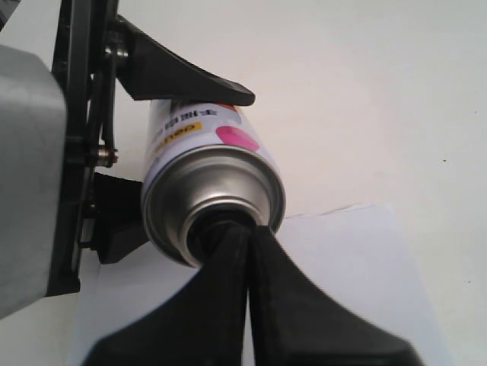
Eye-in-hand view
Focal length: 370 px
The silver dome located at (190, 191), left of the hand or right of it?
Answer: left
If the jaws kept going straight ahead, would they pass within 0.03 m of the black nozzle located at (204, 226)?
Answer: Yep
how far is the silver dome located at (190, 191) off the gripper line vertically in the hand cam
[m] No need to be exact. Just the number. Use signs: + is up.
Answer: 0.02
